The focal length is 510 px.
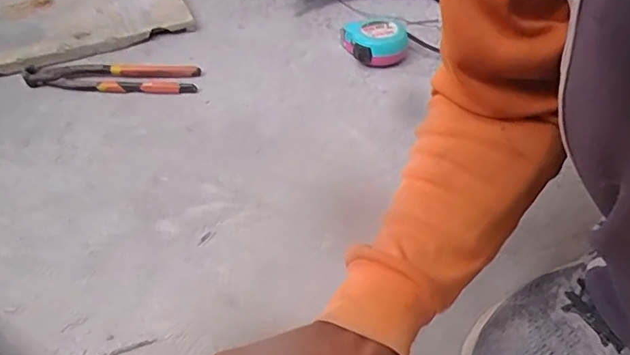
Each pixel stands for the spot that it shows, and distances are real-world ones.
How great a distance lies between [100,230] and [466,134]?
0.406 m

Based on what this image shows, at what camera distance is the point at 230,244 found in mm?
526

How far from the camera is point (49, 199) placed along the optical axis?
1.940 ft

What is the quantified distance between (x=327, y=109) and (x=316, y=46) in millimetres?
134

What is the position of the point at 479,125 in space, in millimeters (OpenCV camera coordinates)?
(104, -32, 315)

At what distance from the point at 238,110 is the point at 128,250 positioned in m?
0.221

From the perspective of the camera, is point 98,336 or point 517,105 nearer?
point 517,105

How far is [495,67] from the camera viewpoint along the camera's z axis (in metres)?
0.300

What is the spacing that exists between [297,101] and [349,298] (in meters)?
0.424

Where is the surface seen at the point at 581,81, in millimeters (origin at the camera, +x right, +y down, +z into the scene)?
(108, -39, 199)

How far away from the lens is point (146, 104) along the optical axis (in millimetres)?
664

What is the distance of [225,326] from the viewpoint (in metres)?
0.468

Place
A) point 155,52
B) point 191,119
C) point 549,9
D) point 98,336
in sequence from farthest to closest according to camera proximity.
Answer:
point 155,52, point 191,119, point 98,336, point 549,9

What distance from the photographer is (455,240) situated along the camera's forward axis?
296 mm

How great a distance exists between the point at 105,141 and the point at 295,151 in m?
0.227

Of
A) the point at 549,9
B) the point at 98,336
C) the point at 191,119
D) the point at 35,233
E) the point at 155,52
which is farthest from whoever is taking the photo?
the point at 155,52

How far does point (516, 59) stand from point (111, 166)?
475 mm

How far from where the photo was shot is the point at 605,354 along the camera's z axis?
370mm

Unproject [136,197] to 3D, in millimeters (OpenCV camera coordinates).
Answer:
(-194, 23, 575)

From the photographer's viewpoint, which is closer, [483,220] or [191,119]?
[483,220]

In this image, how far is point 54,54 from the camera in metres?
0.730

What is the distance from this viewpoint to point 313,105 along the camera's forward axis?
0.665 meters

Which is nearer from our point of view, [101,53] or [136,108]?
[136,108]
